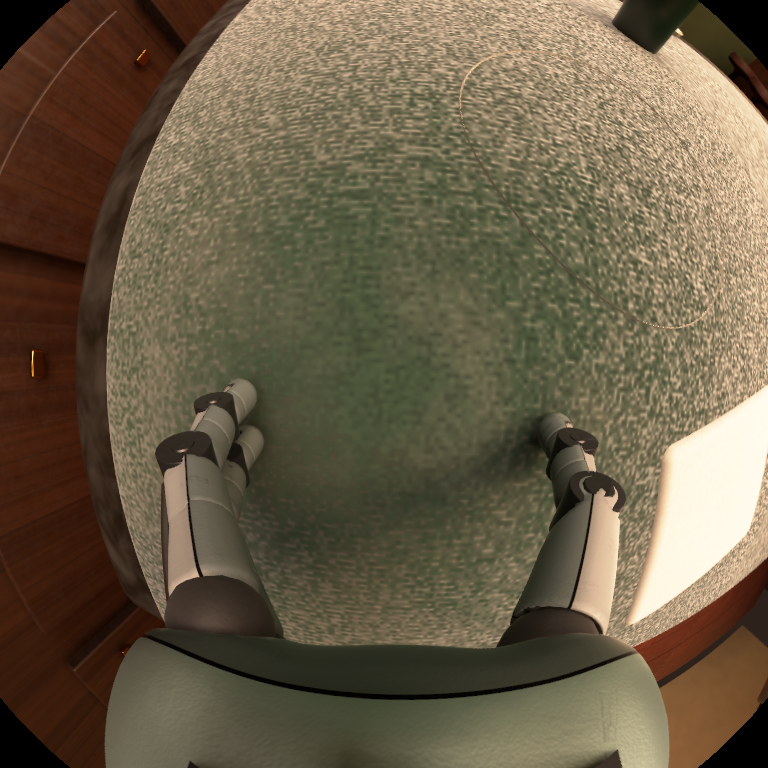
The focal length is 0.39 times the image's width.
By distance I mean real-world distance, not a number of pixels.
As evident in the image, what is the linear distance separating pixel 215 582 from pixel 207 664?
16 mm

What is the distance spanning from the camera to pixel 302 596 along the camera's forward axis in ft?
0.475

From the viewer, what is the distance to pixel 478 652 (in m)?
0.027

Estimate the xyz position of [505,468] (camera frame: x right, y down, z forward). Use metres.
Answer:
(0.059, 0.041, 0.132)

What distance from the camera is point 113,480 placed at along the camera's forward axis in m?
0.169

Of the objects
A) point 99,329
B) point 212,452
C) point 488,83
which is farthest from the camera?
point 99,329

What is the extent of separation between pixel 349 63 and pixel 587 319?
0.224 metres

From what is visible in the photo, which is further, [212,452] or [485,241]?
[485,241]

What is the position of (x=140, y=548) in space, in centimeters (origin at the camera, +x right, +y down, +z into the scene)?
(-19.0, 12.8, 15.3)

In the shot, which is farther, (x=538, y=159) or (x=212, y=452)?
(x=538, y=159)

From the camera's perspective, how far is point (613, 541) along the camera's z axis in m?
0.051

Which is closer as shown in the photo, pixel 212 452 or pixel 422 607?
pixel 212 452

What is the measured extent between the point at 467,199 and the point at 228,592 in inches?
6.49

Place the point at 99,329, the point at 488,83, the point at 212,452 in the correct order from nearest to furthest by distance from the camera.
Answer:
the point at 212,452
the point at 488,83
the point at 99,329

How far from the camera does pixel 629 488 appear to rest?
129 mm

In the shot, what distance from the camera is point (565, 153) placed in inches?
4.58

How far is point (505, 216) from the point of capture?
123 mm

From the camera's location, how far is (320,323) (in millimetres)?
132

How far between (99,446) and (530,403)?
12.46 inches

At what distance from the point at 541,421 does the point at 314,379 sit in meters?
0.107

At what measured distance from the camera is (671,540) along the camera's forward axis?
4.85 inches

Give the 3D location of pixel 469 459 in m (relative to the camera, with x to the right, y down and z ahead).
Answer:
(0.040, 0.035, 0.133)

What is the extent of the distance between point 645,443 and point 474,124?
0.209 meters
